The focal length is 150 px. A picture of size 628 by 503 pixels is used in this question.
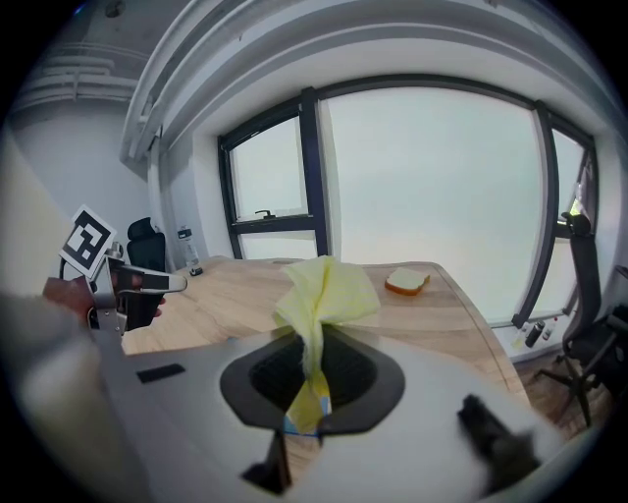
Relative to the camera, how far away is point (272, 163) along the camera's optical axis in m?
1.02

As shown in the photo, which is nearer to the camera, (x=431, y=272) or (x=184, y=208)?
(x=431, y=272)

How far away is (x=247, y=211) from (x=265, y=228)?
0.30 metres

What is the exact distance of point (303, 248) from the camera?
110.1 centimetres

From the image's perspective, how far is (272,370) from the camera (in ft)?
0.20

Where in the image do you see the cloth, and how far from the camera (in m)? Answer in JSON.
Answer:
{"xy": [328, 291], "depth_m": 0.105}

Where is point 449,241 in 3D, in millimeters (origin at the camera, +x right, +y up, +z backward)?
(800, 59, -716)

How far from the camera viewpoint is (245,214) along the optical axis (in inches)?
50.12

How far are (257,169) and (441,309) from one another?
1.39 meters

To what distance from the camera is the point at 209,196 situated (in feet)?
3.53

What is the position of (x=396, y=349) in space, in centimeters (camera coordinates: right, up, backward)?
(4.1, -5.1, -6.3)

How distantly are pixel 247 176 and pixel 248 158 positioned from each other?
6.05 inches

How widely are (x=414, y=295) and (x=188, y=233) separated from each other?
3.134ft

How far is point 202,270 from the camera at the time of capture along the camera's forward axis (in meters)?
0.68

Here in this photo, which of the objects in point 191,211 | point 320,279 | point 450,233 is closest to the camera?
point 320,279

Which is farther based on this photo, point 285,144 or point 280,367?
point 285,144

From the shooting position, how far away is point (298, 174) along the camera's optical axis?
0.98m

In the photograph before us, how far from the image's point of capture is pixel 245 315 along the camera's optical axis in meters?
0.34
